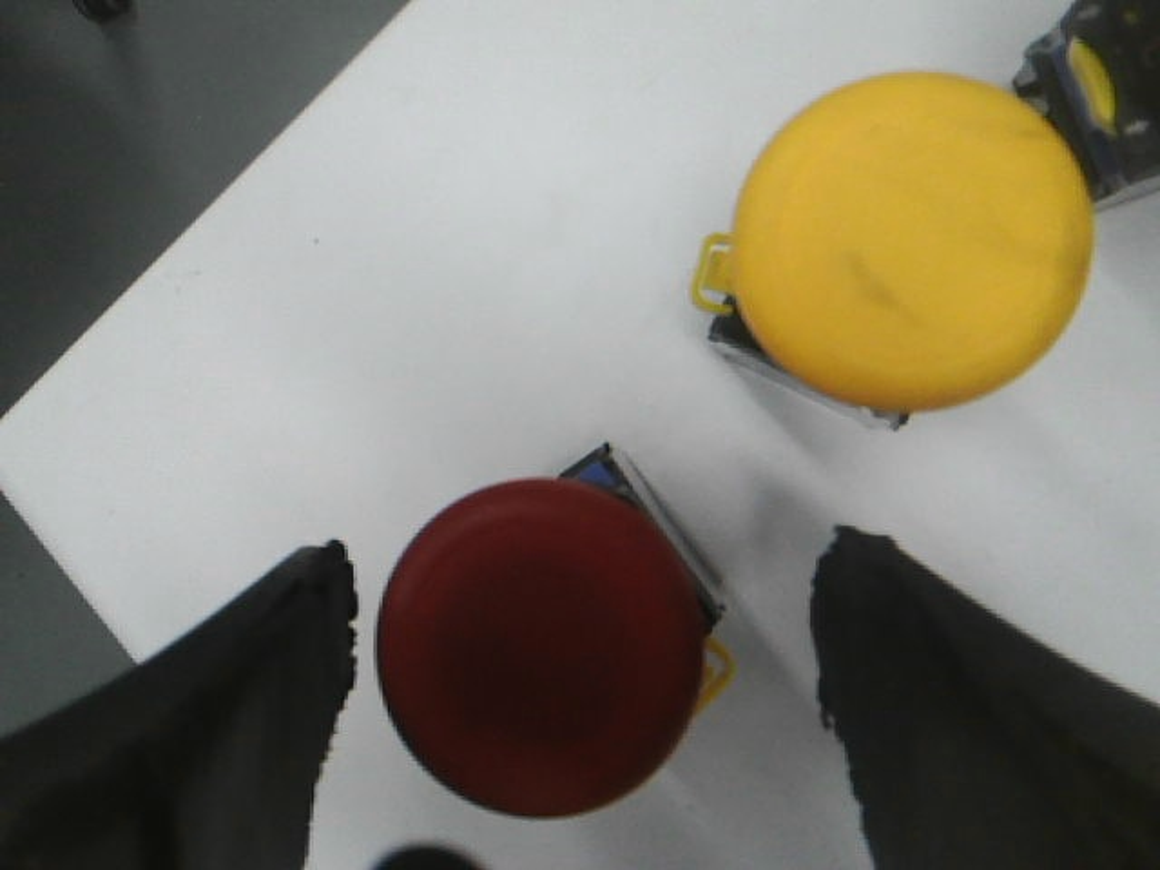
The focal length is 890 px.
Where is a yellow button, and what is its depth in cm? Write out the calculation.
Pixel: (912, 231)
Edge pixels: (738, 206), (1084, 276)
Size in the image = sqrt((1084 - 738)^2 + (276 - 206)^2) = 353 px
Actual size ≈ 3.8 cm
Depth = focal length * actual size / size in the image = 890 * 3.8 / 353 = 9.6 cm
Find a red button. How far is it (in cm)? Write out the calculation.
Pixel: (541, 624)
Edge pixels: (541, 481), (541, 814)
Size in the image = 814 - 481 = 333 px
Actual size ≈ 3.7 cm
Depth = focal length * actual size / size in the image = 890 * 3.7 / 333 = 9.9 cm
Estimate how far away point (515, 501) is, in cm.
10.3
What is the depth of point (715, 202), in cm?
17.6
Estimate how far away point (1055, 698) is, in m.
0.076
